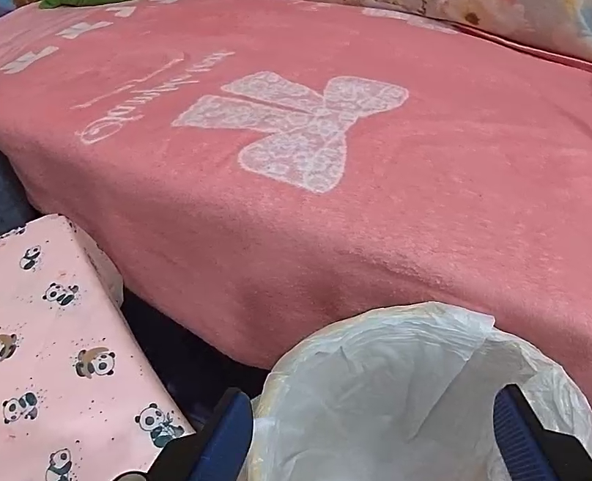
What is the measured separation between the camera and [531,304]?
0.33 meters

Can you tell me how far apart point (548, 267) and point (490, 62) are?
48.2cm

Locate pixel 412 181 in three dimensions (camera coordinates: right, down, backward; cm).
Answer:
(11.3, -5.9, -43.0)

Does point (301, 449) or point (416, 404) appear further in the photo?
point (416, 404)

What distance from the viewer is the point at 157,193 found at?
445 mm

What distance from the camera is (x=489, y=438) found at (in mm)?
358

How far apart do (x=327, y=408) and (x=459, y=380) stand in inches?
4.75

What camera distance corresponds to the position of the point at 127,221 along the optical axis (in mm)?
497

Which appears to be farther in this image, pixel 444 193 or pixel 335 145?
pixel 335 145

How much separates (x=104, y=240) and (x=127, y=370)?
275 mm

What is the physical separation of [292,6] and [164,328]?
2.267ft

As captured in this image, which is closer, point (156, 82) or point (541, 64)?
point (156, 82)

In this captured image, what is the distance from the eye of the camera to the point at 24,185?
0.62 meters

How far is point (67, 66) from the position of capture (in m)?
0.64

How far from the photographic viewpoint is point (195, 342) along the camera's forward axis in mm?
587

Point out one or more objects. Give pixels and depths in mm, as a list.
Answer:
- pink blanket (365, 207): 398 mm
- lined bin (365, 383): 391 mm

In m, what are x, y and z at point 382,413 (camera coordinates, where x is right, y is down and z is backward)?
(0.085, 0.177, -0.430)

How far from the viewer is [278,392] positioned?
29.1 cm
